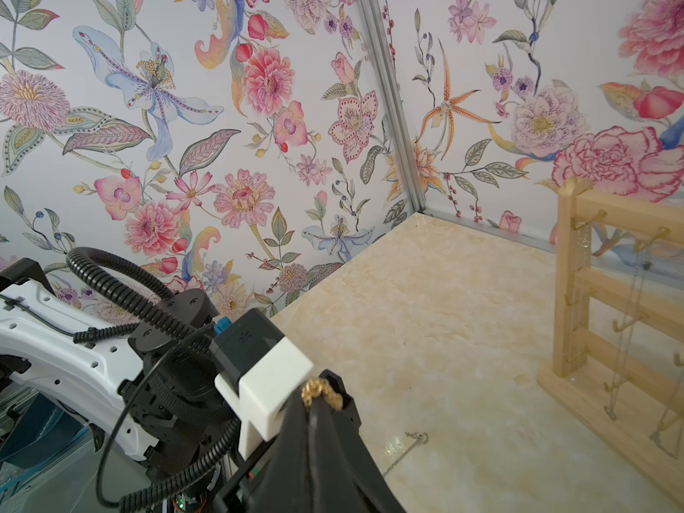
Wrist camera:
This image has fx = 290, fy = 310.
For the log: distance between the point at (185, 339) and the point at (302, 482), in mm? Around 142 mm, point to point.
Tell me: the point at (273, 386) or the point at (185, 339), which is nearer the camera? The point at (273, 386) is nearer.
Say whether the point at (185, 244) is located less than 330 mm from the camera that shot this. no
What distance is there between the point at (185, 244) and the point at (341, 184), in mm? Approximately 437 mm.
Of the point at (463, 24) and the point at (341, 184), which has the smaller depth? That's the point at (463, 24).
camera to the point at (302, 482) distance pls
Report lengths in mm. It's 65 mm away.
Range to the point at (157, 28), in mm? The depth is 493 mm.
